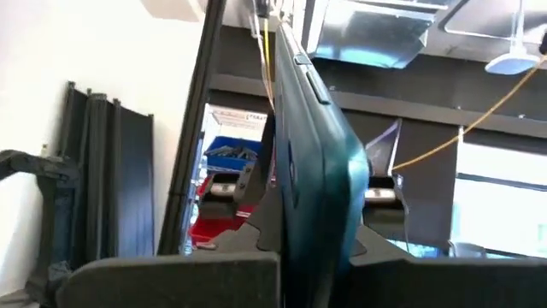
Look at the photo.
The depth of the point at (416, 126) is 3.5 m.
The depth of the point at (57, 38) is 2.4 m.
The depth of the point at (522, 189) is 3.4 m.
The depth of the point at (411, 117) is 3.4 m.
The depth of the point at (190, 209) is 0.6 m.
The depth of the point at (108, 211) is 2.5 m.
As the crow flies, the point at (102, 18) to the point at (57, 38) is 0.6 m.
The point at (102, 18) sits 2.8 m from the camera.
